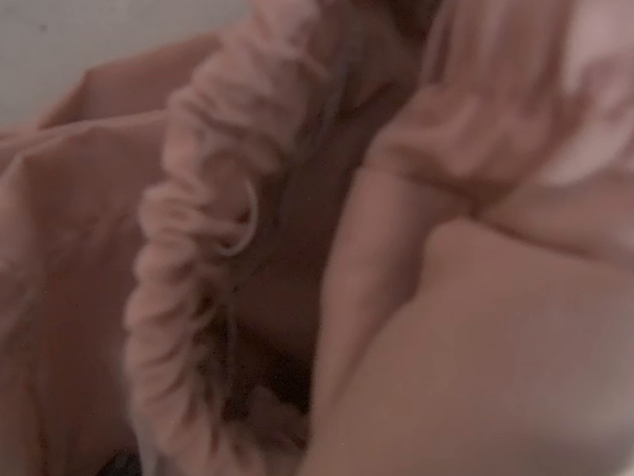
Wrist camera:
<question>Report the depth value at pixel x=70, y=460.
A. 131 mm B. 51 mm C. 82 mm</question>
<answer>C. 82 mm</answer>
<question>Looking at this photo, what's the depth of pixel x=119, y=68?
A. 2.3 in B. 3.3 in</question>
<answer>B. 3.3 in</answer>
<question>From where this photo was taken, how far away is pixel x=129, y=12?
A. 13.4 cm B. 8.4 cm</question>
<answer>B. 8.4 cm</answer>
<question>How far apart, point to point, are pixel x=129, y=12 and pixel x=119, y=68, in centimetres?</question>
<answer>1.1 cm</answer>
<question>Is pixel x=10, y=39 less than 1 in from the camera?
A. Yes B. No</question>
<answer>B. No</answer>
